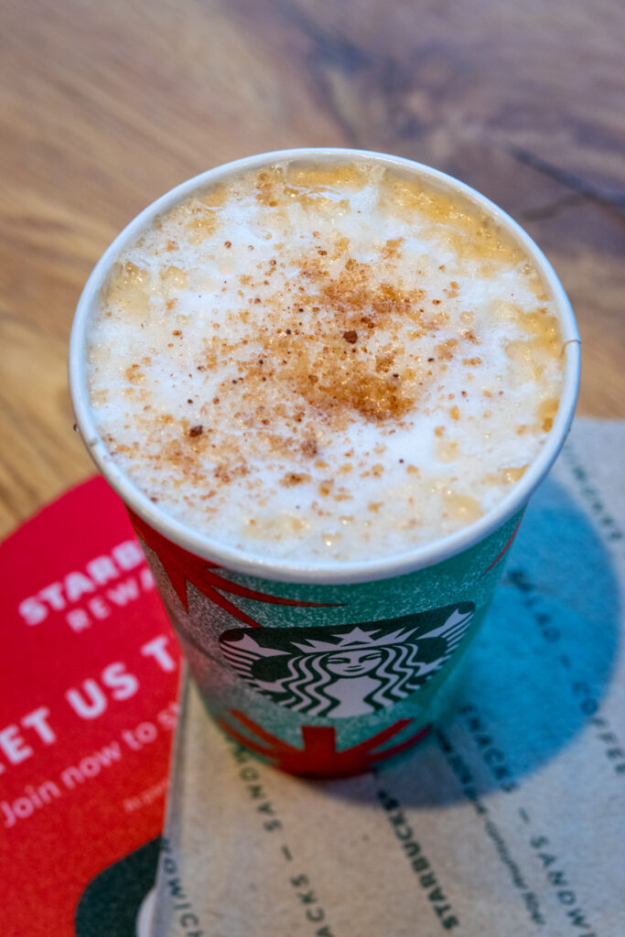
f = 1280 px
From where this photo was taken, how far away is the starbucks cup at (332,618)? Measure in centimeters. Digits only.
23.1
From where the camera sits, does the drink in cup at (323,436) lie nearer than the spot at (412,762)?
yep
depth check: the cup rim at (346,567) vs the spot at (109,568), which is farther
spot at (109,568)
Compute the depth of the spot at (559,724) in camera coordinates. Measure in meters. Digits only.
0.310
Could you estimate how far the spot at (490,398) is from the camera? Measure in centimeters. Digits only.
24.1
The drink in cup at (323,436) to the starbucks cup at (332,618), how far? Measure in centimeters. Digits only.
3.4
